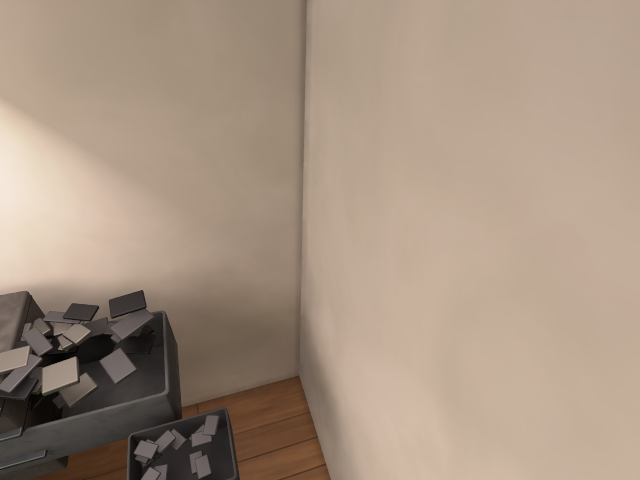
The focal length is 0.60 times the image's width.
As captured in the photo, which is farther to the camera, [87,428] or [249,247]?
[249,247]

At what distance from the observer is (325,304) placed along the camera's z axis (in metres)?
1.436

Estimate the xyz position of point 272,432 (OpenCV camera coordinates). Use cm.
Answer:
(-25.6, 103.7, 212.0)

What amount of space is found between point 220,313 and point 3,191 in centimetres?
92.0

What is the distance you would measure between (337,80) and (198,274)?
975 millimetres

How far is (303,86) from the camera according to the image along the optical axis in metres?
1.195

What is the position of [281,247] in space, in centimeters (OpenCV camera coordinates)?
(-15.8, 3.1, 161.6)

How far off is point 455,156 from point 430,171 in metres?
0.070

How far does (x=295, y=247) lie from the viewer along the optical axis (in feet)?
5.385

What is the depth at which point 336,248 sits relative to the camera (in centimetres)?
118.3

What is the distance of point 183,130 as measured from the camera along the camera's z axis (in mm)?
1170

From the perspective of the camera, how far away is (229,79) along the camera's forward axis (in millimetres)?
1114

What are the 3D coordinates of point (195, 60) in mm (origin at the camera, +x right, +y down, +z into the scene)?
(-334, -481, 1055)

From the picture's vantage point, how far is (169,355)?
1.349 metres

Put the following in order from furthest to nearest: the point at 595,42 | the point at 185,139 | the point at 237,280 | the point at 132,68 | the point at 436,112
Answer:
the point at 237,280 → the point at 185,139 → the point at 132,68 → the point at 436,112 → the point at 595,42

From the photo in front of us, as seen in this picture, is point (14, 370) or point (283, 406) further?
point (283, 406)

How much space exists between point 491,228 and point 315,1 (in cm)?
78.4

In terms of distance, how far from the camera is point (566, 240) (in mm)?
406

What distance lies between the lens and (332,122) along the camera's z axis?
102.0 cm

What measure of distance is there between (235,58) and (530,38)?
2.835ft

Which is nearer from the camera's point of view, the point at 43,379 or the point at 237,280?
the point at 43,379

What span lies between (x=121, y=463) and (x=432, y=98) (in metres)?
2.252

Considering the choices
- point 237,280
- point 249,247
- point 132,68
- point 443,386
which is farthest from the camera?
point 237,280
